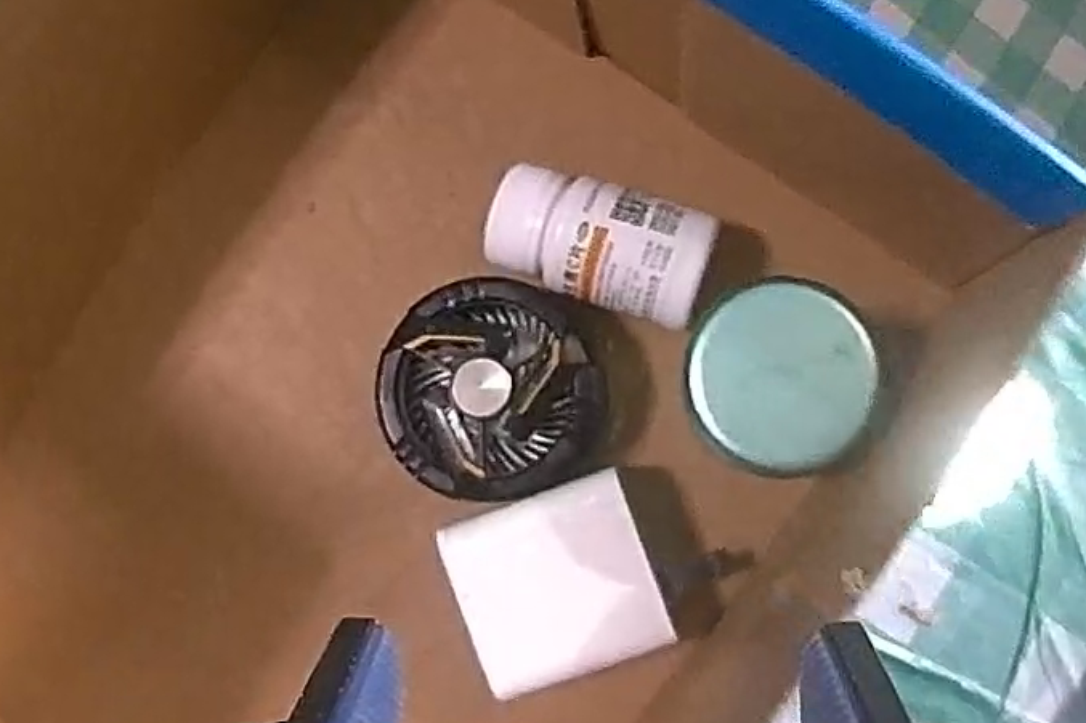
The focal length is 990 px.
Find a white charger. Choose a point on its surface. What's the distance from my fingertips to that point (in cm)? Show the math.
Where the fingertips would meet: pixel (607, 672), depth ≈ 12.9 cm
White charger: pixel (559, 609), depth ≈ 24.6 cm
Ahead = object depth − fingertip depth = 24.6 − 12.9 = 11.7 cm
Right of the fingertips ≈ -1.1 cm
Down from the fingertips ≈ 1.6 cm
Total distance = √(ahead² + right² + down²) = √(11.7² + (-1.1)² + 1.6²) = 11.9 cm
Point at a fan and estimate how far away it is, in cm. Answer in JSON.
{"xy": [491, 406], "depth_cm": 25.0}
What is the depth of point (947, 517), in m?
0.267
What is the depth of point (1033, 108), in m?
0.603
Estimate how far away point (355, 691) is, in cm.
9.9
